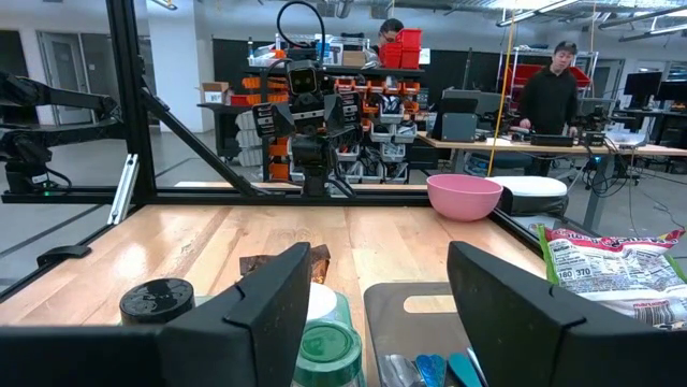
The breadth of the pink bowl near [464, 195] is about 5.2 in.
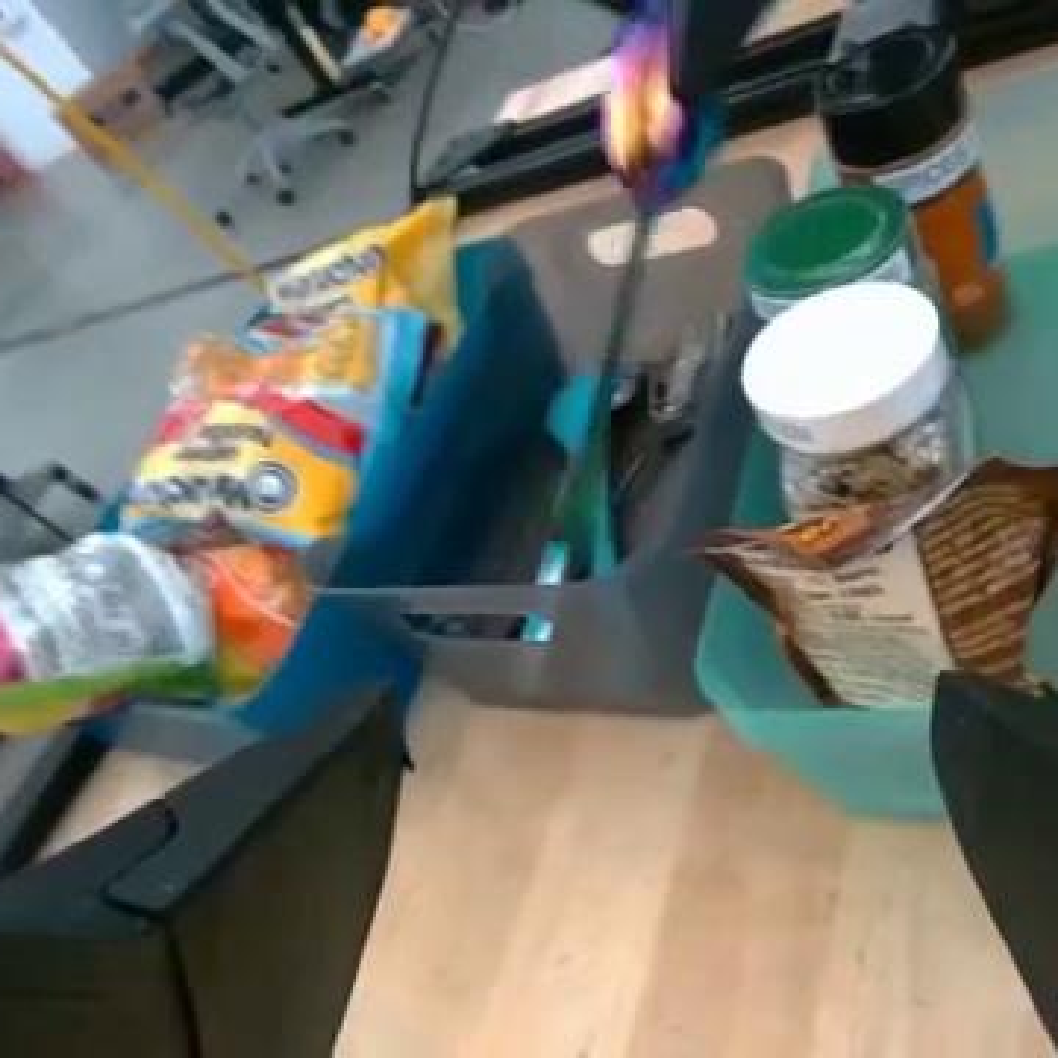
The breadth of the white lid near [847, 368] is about 1.7 in.
